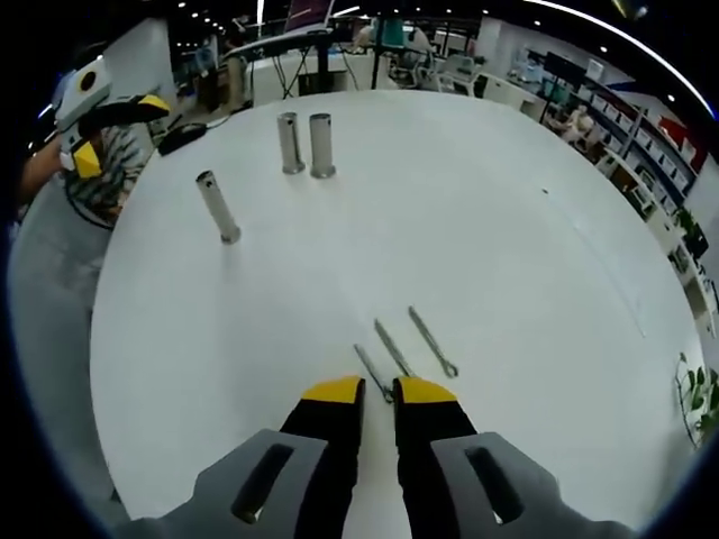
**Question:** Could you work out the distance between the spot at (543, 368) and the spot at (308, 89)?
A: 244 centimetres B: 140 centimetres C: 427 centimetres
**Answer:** A: 244 centimetres

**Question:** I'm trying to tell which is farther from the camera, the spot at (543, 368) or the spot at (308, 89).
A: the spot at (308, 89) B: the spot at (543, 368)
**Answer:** A: the spot at (308, 89)

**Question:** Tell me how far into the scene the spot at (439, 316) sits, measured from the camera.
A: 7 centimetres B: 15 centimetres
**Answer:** B: 15 centimetres

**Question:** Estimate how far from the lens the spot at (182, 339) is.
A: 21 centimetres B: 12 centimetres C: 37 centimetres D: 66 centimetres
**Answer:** B: 12 centimetres

